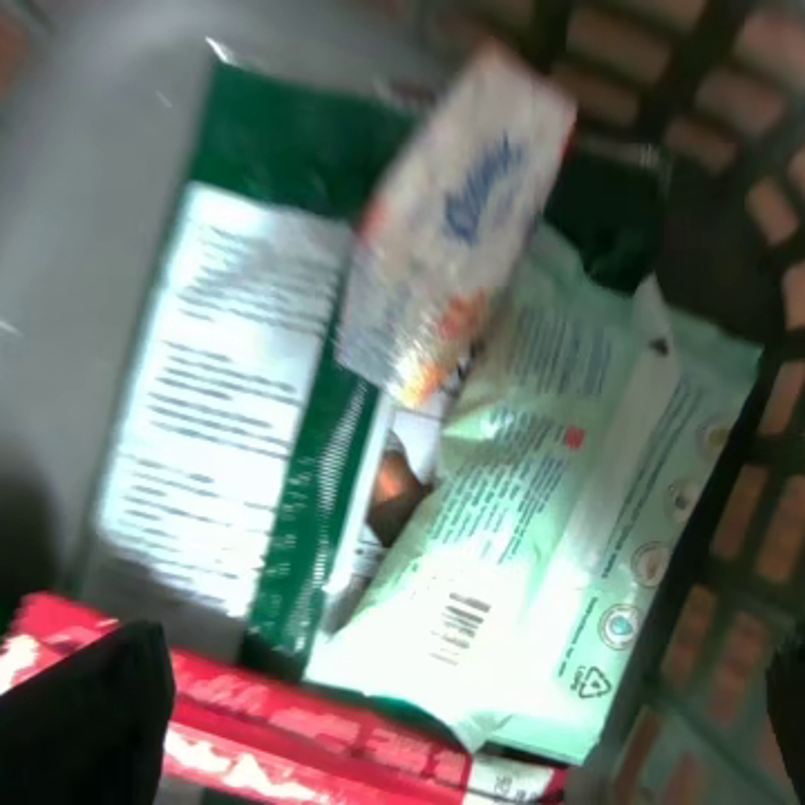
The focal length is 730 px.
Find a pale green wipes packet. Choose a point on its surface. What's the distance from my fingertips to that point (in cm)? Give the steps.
Where the fingertips would meet: pixel (456, 661), depth ≈ 9.5 cm
Pale green wipes packet: pixel (490, 633), depth ≈ 18.7 cm
Forward = object depth - fingertip depth = 18.7 - 9.5 = 9.2 cm
Right of the fingertips ≈ 0.8 cm
Down from the fingertips ≈ 2.5 cm
Distance = √(forward² + right² + down²) = √(9.2² + 0.8² + 2.5²) = 9.6 cm
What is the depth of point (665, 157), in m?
0.212
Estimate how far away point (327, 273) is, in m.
0.206
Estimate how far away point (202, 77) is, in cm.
21.1
